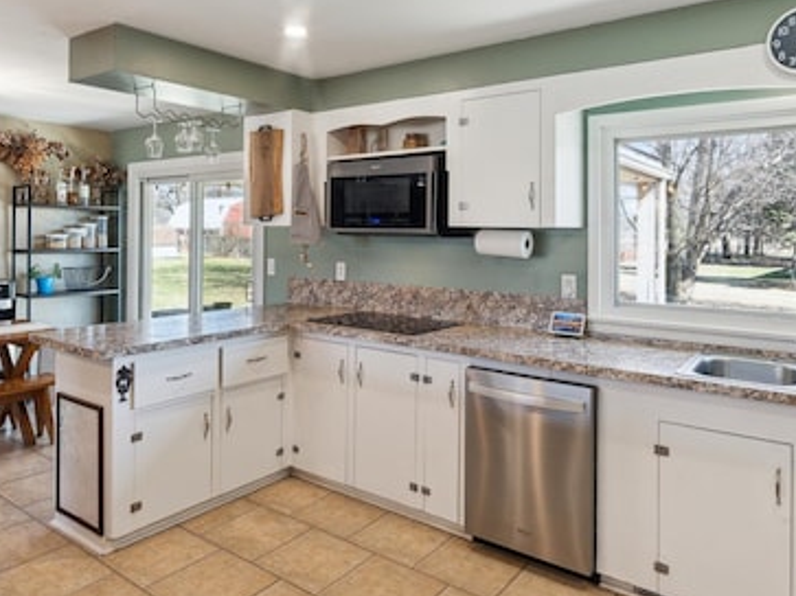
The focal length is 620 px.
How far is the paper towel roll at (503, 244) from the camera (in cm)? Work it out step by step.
Edges: (473, 243), (534, 245)
Physical size ~ 31.4 cm
Size in the image = sqrt((534 - 473)**2 + (245 - 243)**2) = 61 px
Distance = focal length * physical size / size in the image = 620 * 31.4 / 61 = 319.1 cm
